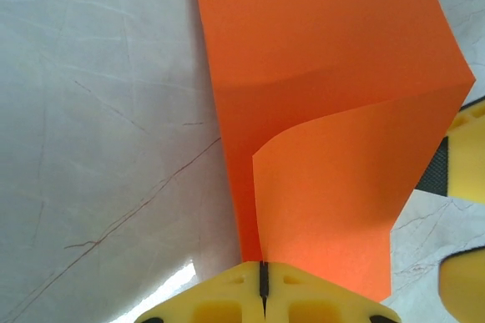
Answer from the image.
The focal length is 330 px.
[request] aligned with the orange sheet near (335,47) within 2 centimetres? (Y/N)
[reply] N
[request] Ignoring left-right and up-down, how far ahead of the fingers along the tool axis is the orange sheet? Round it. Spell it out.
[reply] Seven centimetres
